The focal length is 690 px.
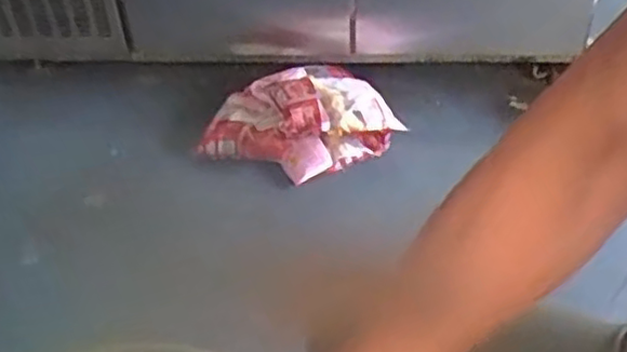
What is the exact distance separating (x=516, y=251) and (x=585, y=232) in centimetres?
3.5

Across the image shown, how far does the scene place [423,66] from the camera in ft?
5.077

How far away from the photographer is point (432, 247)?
33.3cm

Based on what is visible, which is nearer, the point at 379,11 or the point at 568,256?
the point at 568,256

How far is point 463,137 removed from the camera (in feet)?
5.219

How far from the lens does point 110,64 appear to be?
171.5 cm

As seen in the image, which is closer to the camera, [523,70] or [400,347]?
[400,347]

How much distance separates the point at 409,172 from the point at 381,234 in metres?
0.177

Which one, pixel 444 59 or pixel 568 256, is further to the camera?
pixel 444 59

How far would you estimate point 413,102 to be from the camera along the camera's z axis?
1.522 metres

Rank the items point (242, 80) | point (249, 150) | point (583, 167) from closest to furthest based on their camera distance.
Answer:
1. point (583, 167)
2. point (249, 150)
3. point (242, 80)

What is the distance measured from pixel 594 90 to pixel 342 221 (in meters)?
1.334

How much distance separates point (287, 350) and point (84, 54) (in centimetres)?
91.0

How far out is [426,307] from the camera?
0.330 metres

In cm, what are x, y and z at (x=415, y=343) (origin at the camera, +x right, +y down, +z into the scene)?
(4.9, 8.1, 32.9)

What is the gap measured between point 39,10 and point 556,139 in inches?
84.70

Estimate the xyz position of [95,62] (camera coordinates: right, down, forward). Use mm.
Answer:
(-521, -273, 1706)

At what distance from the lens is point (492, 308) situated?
13.22 inches

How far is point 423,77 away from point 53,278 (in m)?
1.143

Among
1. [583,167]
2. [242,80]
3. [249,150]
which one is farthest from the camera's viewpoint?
[242,80]

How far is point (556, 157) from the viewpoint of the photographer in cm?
31.3

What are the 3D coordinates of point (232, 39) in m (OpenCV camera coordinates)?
(-0.229, -0.392, 2.016)

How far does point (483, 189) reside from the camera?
1.073 ft
